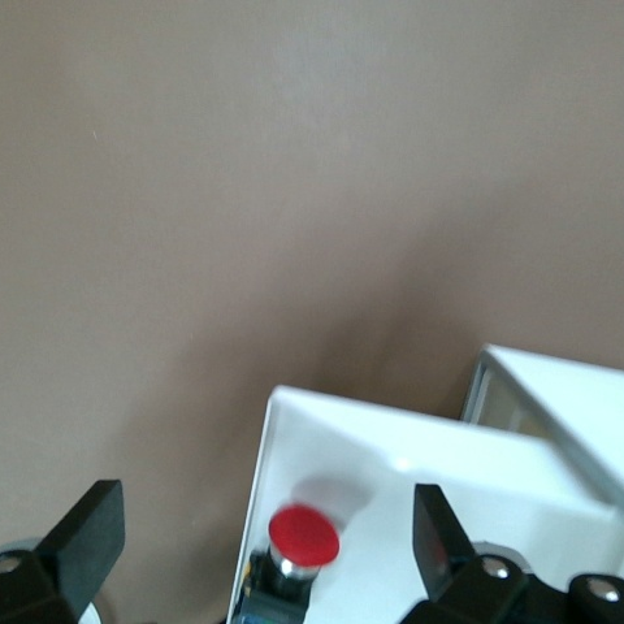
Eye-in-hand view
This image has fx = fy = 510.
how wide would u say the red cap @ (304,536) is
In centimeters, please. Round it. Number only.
3
